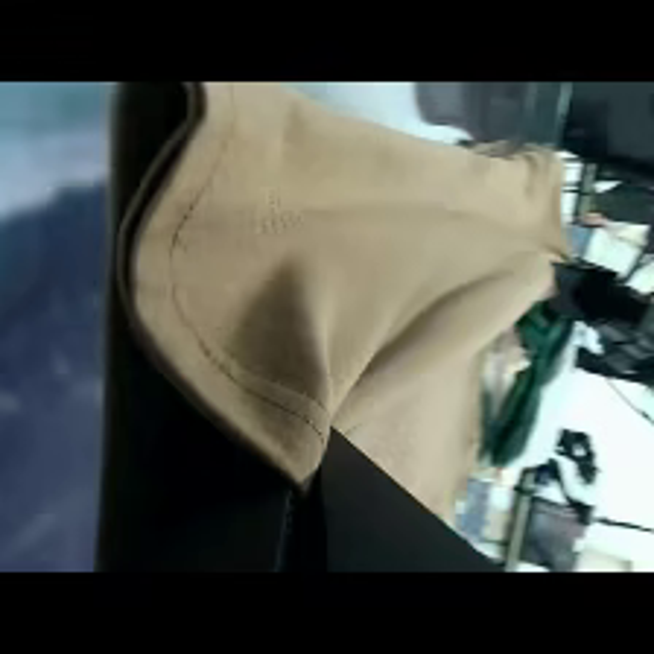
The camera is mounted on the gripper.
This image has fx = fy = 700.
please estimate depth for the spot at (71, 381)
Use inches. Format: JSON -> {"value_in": 7.6}
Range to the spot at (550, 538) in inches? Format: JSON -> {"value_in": 132.3}
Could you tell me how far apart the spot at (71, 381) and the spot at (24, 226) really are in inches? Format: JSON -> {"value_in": 1.9}
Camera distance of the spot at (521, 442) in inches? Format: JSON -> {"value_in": 40.8}
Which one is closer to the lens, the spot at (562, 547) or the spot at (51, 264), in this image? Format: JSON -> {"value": "spot at (51, 264)"}
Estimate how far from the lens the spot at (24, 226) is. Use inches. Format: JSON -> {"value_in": 6.5}
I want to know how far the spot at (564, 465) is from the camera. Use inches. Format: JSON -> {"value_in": 125.4}
